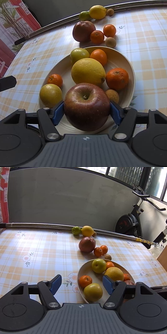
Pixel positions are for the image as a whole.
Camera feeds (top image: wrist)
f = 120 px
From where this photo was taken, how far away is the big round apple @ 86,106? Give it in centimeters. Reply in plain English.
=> The big round apple @ 86,106 is at a depth of 11.1 centimeters.
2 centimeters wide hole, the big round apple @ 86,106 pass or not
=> no
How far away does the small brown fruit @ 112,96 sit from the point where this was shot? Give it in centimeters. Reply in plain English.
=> The small brown fruit @ 112,96 sits 17.4 centimeters from the camera.
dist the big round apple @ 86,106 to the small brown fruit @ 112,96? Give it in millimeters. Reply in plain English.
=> A straight line from the big round apple @ 86,106 to the small brown fruit @ 112,96 would be 75 millimeters long.
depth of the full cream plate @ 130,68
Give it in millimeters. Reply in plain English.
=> The full cream plate @ 130,68 lies at roughly 187 millimeters from the camera.
